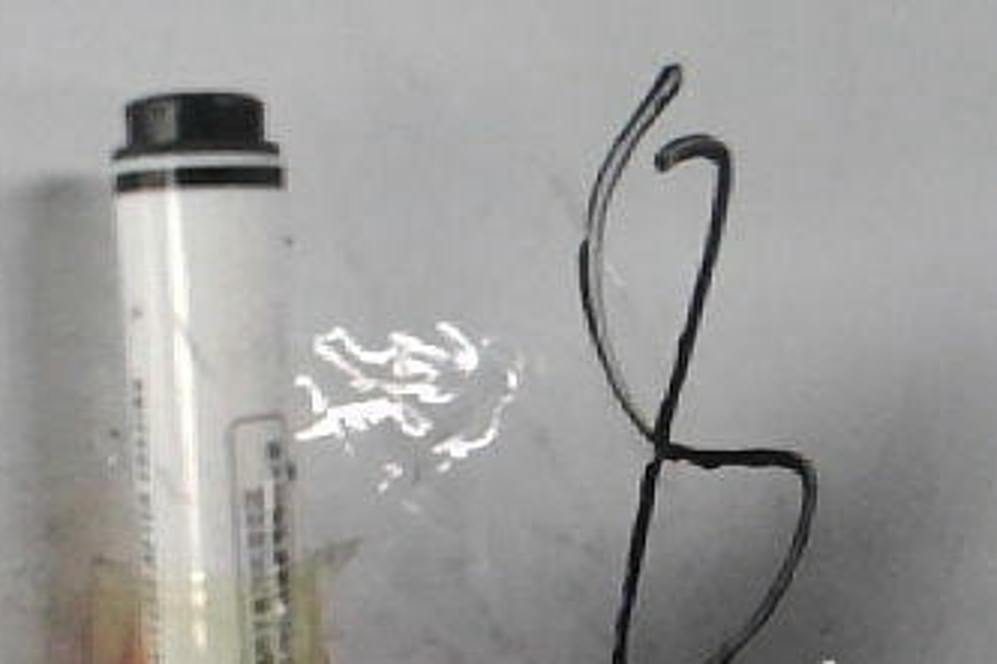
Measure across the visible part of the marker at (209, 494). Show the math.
Real span ≈ 1.4 cm
Endpoints: (137, 498), (293, 491)
Apparent span = sqrt((293 - 137)^2 + (498 - 491)^2) = 156 px
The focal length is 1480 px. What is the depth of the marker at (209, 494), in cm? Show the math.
Distance = focal length * real span / apparent span = 1480 * 1.4 / 156 = 13.3 cm
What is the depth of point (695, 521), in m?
0.22
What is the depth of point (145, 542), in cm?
13.7
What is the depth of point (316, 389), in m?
0.17
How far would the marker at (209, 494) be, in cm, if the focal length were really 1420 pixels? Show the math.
Distance = focal length * real span / apparent span = 1420 * 1.4 / 156 = 12.7 cm
